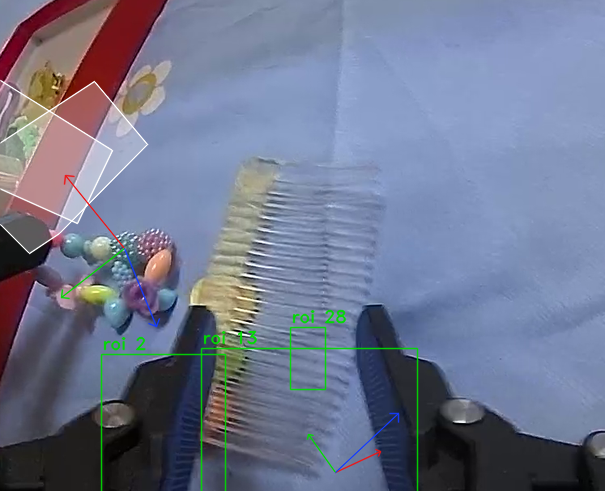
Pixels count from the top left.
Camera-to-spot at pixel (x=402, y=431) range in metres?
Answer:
About 0.082 meters.
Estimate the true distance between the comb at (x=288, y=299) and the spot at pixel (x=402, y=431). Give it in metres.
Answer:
About 0.064 meters.
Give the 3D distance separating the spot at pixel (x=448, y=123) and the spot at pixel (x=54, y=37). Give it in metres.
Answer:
About 0.371 meters.
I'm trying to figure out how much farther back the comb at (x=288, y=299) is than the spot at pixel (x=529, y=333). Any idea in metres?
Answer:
About 0.037 meters.
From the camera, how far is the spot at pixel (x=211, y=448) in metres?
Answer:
About 0.132 meters.
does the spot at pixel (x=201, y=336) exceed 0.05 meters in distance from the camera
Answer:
Yes.
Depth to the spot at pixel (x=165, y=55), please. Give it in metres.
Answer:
About 0.236 meters.
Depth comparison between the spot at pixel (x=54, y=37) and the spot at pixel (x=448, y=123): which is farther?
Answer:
The spot at pixel (x=54, y=37).
